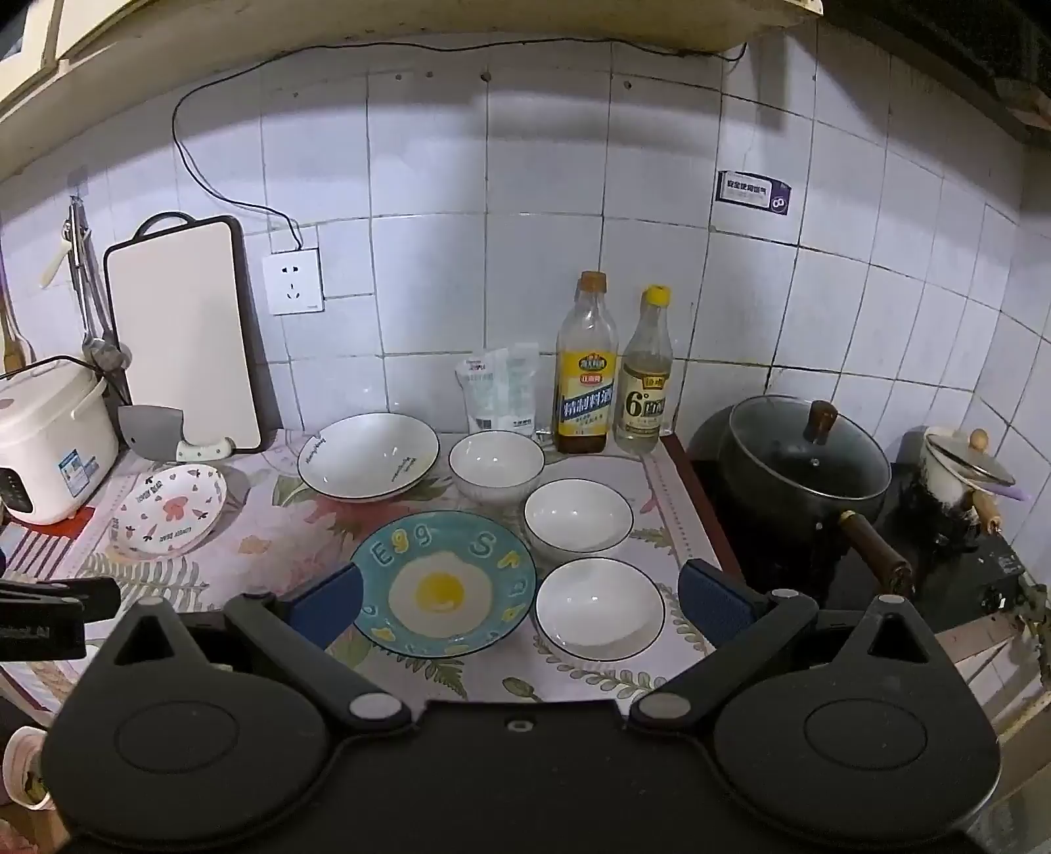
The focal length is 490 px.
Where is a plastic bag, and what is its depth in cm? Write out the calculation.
Location: (498, 381)
Edge pixels: (463, 390), (535, 390)
Apparent size = 535 - 463 = 72 px
Physical size ≈ 10.2 cm
Depth = focal length × physical size / apparent size = 490 × 10.2 / 72 = 69.4 cm
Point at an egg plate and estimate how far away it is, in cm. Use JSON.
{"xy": [450, 582], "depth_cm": 51.8}
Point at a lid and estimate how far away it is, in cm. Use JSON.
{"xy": [658, 295], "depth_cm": 61.3}
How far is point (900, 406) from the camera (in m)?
0.76
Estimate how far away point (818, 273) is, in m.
0.62
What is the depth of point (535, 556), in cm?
55.7
